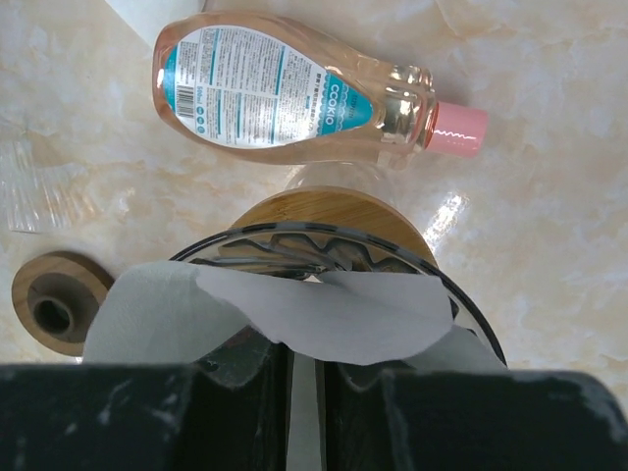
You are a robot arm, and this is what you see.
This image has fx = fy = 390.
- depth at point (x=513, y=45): 24.5 centimeters
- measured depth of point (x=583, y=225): 27.6 centimeters
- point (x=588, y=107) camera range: 25.2 centimeters
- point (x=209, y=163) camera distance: 29.3 centimeters
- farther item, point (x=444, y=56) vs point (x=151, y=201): point (x=151, y=201)
